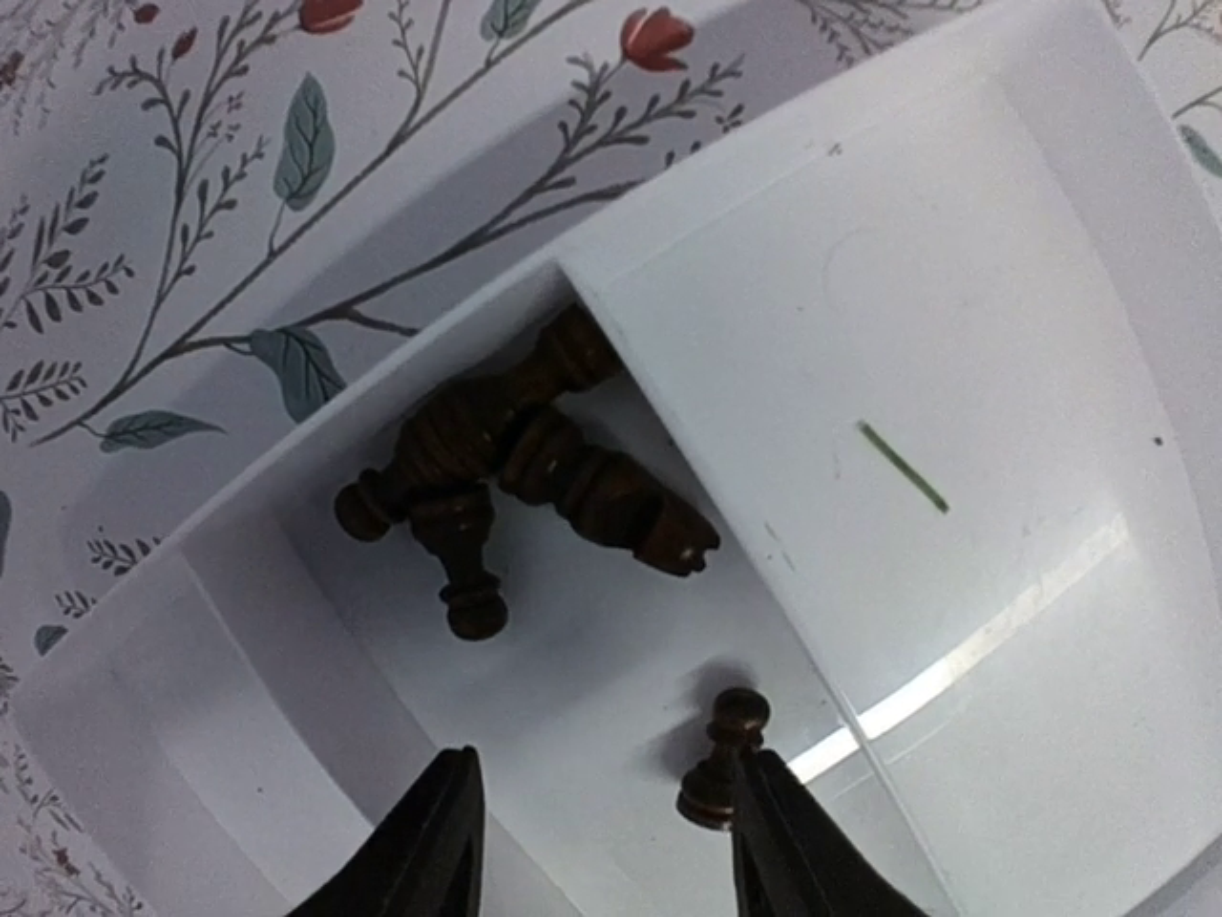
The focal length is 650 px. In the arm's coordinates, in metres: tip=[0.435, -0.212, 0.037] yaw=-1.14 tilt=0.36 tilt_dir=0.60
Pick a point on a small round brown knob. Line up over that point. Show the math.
Small round brown knob: at (739, 707)
Going straight down, the gripper lands at: (617, 697)
Offset right in the picture ≈ 0.024 m
Offset up in the picture ≈ 0.000 m
Picture right, in the arm's axes = (cos(yaw), sin(yaw)) = (cos(-1.14), sin(-1.14)) = (0.418, -0.909)
Picture up, in the arm's axes = (-sin(yaw), cos(yaw)) = (0.909, 0.418)
Move = offset right · picture right + offset up · picture up = 0.024 · (0.418, -0.909) + 0.000 · (0.909, 0.418) = (0.010, -0.022) m
Goal = tip + move = (0.435, -0.212) + (0.010, -0.022) = (0.445, -0.234) m
Length of the move = √(0.010² + (-0.022)²) = 0.024 m
Lined up before moving (within 0.02 m)? 0.024 ≥ 0.02, so no
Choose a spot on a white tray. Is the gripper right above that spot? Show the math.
White tray: at (957, 249)
Going straight down, the gripper lands at: (617, 697)
Offset right in the picture ≈ 0.067 m
Offset up in the picture ≈ 0.088 m
Picture right, in the arm's axes = (cos(yaw), sin(yaw)) = (cos(-1.14), sin(-1.14)) = (0.418, -0.909)
Picture up, in the arm's axes = (-sin(yaw), cos(yaw)) = (0.909, 0.418)
Move = offset right · picture right + offset up · picture up = 0.067 · (0.418, -0.909) + 0.088 · (0.909, 0.418) = (0.108, -0.024) m
Goal = tip + move = (0.435, -0.212) + (0.108, -0.024) = (0.543, -0.236) m
Length of the move = √(0.108² + (-0.024)²) = 0.111 m
Lined up (within 0.02 m)? 0.111 ≥ 0.02, so no
